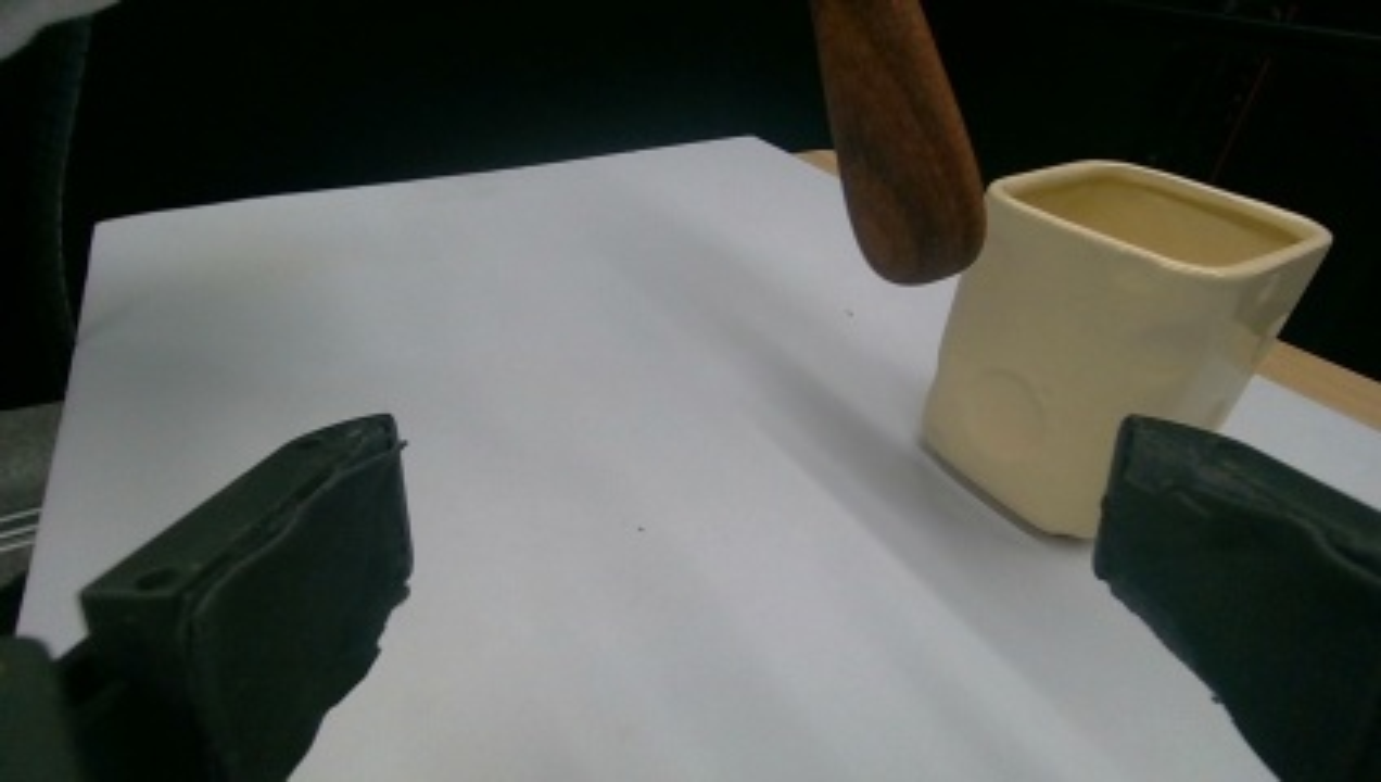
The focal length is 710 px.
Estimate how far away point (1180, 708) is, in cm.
20.2
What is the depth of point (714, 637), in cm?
21.6
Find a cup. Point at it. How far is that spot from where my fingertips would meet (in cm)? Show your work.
Where the fingertips would meet: pixel (745, 432), depth ≈ 11.2 cm
Cup: pixel (1135, 281), depth ≈ 19.5 cm
Forward = object depth − fingertip depth = 19.5 − 11.2 = 8.3 cm
Right of the fingertips ≈ 11.5 cm
Down from the fingertips ≈ -3.7 cm
Straight-line distance = √(forward² + right² + down²) = √(8.3² + 11.5² + (-3.7)²) = 14.7 cm
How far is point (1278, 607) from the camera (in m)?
0.07
